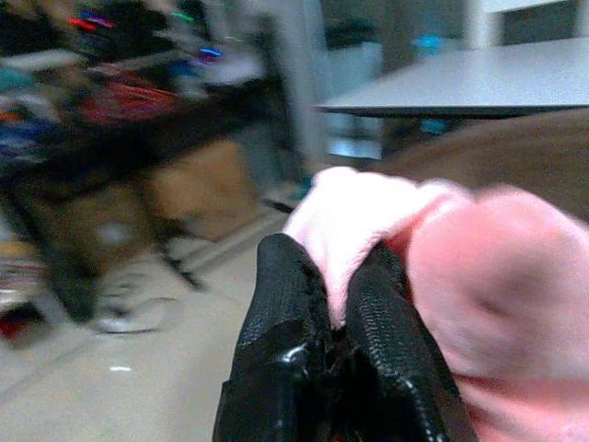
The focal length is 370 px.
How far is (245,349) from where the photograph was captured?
0.062 meters

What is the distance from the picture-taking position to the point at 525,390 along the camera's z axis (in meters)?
0.070

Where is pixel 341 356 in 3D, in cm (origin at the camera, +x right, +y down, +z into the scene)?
(0.8, 2.3, 6.3)

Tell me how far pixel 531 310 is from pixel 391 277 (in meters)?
0.023

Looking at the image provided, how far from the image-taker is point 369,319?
0.063 meters

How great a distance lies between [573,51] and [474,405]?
3.494 ft

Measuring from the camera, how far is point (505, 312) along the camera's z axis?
0.064 m

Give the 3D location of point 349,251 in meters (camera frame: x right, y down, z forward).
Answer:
(0.011, 0.007, 0.077)

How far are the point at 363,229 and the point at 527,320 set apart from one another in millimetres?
33

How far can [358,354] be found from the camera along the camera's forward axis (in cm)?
6.1

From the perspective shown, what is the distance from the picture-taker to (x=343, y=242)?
8.0cm

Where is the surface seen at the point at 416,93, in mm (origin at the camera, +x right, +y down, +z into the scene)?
(286, -299, 888)

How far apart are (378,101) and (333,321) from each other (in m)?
0.888

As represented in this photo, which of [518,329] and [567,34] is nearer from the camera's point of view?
[518,329]

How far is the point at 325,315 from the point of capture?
0.065m

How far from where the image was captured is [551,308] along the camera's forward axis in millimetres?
62

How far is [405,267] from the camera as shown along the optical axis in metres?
0.077

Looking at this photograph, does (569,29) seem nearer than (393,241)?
No

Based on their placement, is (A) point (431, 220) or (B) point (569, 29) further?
(B) point (569, 29)

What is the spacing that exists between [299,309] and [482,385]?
39mm

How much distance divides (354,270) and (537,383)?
0.127 feet
